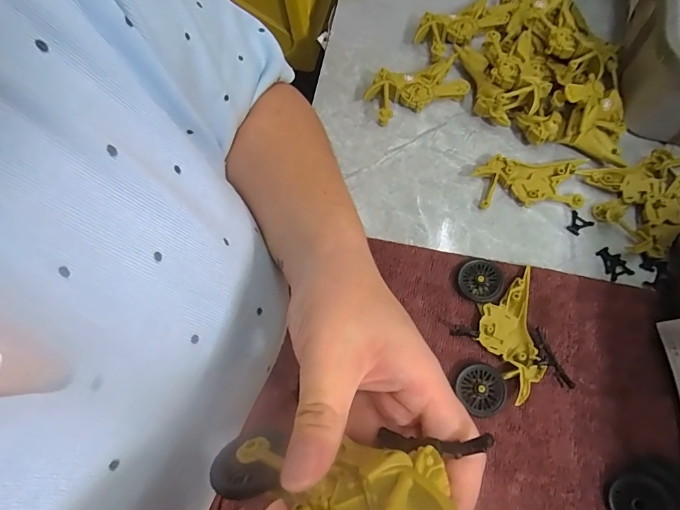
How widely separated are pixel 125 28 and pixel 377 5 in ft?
1.223

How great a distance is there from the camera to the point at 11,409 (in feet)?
0.560

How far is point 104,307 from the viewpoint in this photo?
190mm

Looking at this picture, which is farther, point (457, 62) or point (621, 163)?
point (457, 62)

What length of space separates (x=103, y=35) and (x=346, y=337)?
17.4cm

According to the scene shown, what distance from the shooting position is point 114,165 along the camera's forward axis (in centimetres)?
18.8

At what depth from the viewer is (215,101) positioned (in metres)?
0.267

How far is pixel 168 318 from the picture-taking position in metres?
0.212

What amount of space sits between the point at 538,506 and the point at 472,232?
0.215 m

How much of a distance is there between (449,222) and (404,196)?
0.158 feet

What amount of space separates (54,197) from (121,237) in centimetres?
3.0

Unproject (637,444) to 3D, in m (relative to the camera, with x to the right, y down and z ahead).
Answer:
(0.217, 0.138, 0.289)

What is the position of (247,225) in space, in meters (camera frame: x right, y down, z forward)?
(-0.058, -0.019, 0.268)

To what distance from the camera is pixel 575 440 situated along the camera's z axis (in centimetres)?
29.4

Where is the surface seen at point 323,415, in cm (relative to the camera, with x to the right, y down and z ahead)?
(-0.6, 6.2, 16.1)

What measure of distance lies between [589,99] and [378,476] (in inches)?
14.53

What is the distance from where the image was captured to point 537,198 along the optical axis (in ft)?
1.191

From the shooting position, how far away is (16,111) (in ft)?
0.538

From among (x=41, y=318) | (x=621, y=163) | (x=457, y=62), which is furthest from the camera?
(x=457, y=62)

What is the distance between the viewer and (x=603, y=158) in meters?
0.370

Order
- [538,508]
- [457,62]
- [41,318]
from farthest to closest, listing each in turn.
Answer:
[457,62] → [538,508] → [41,318]

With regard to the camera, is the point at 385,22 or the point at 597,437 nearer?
the point at 597,437

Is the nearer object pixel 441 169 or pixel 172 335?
pixel 172 335
